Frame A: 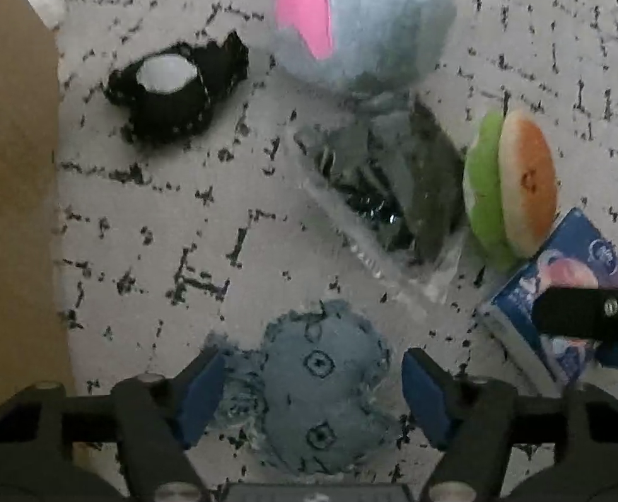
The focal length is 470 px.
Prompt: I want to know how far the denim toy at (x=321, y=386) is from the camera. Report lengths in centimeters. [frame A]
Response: 14.5

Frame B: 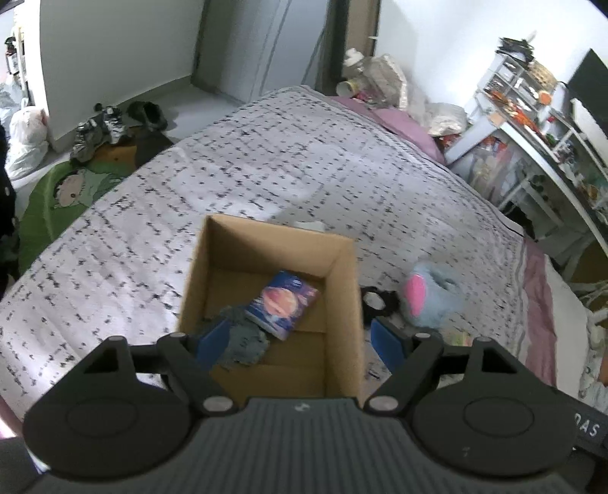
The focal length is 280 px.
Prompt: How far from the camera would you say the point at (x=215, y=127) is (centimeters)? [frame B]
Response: 46.7

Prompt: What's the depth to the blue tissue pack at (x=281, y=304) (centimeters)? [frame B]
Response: 29.7

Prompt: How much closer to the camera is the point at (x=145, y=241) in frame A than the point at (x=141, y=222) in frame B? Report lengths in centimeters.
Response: 15.0

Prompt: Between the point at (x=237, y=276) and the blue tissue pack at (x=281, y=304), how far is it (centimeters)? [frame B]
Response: 7.0

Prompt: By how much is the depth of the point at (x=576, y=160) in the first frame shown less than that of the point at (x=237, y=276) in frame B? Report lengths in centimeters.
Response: 11.1

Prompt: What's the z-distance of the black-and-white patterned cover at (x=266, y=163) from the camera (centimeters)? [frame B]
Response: 46.0

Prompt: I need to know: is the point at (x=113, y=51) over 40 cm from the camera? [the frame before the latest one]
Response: No.

